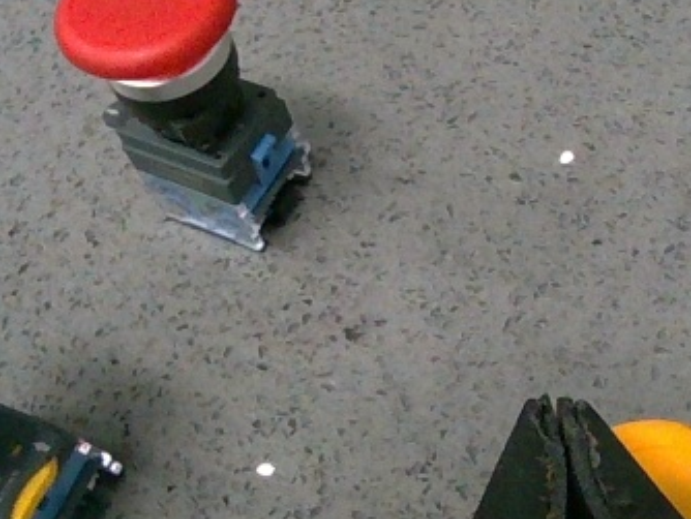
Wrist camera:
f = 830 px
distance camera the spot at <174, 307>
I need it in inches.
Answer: ~8.8 inches
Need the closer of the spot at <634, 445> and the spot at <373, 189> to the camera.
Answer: The spot at <634, 445>
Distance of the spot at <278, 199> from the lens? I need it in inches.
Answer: ~9.2 inches
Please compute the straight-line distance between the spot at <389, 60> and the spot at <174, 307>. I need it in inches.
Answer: ~3.9 inches
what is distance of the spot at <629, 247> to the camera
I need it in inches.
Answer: ~8.3 inches
